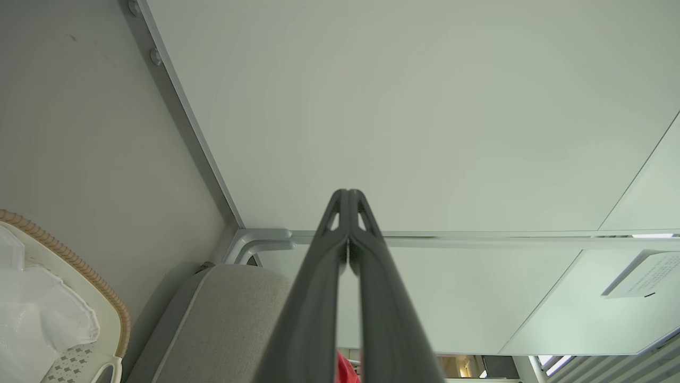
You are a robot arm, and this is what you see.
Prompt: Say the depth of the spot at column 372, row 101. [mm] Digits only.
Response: 566

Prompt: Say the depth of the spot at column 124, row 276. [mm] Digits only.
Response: 518

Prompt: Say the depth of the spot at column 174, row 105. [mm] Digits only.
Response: 660

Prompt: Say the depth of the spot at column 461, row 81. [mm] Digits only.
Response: 517

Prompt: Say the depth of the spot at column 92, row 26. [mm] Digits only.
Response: 450

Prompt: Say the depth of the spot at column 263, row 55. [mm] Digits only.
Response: 525

